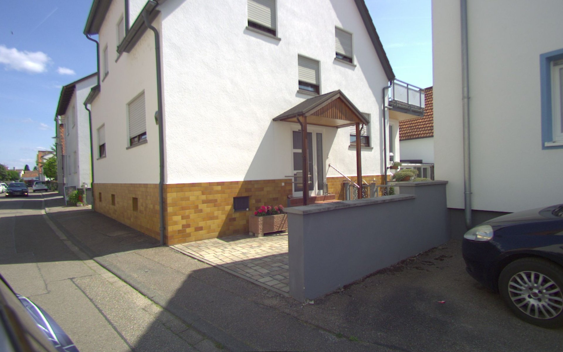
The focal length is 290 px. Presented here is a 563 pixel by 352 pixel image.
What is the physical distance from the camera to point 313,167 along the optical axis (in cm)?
934

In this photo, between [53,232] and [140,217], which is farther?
[53,232]

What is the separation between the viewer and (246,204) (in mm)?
7785

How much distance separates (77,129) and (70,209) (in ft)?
17.9

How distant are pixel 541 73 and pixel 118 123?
10620mm

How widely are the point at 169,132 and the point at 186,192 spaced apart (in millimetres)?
1298

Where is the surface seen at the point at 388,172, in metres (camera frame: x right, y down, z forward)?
(4.54, -0.08, 11.86)

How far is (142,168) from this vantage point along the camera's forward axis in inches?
301

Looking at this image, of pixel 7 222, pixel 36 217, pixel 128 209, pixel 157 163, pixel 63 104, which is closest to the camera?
pixel 157 163

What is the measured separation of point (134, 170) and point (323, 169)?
5684 mm

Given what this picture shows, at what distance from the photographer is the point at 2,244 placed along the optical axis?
23.0ft

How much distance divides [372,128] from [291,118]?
4.14m

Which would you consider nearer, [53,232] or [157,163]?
[157,163]

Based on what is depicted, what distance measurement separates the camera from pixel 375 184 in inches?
361

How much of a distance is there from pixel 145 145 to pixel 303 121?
404 centimetres

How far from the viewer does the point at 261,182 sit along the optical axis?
777 cm

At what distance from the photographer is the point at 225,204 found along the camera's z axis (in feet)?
23.2

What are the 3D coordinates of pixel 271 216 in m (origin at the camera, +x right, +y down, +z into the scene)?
(-0.13, 0.99, 7.23)

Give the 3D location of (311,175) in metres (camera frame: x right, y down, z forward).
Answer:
(0.89, 0.01, 7.59)

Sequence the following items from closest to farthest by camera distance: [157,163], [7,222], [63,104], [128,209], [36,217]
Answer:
1. [157,163]
2. [128,209]
3. [7,222]
4. [36,217]
5. [63,104]

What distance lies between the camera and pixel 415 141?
21748 millimetres

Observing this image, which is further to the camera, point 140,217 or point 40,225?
point 40,225

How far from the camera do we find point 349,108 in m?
8.40
